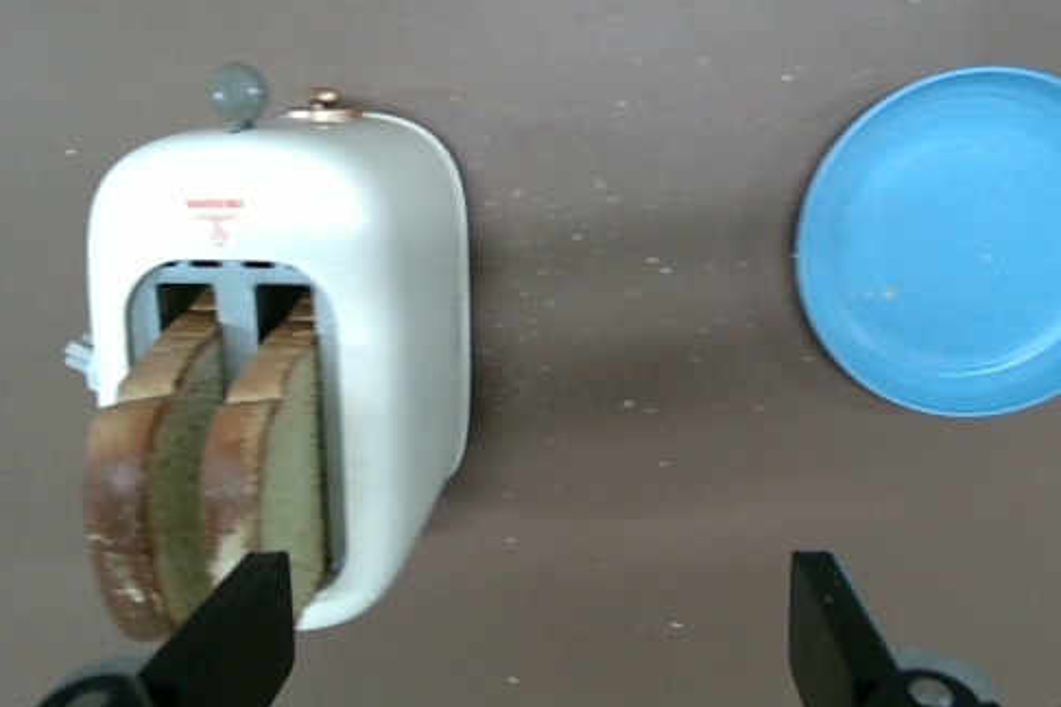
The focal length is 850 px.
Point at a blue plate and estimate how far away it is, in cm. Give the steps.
Position in the image: (979, 228)
Edges: (980, 68), (980, 415)
Apparent span = 415 - 68 = 347 px
True span ≈ 19.8 cm
Distance from the camera = focal length × true span / apparent span = 850 × 19.8 / 347 = 48.5 cm
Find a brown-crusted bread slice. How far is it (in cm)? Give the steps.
Position in the image: (145, 437)
Edges: (140, 638), (160, 336)
Apparent span = √((160 - 140)² + (638 - 336)²) = 303 px
True span ≈ 11.0 cm
Distance from the camera = focal length × true span / apparent span = 850 × 11.0 / 303 = 30.9 cm
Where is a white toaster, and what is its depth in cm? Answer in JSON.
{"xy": [335, 201], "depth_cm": 33.7}
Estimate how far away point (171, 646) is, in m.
0.12
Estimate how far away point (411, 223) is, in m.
0.38
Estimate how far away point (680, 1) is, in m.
0.47
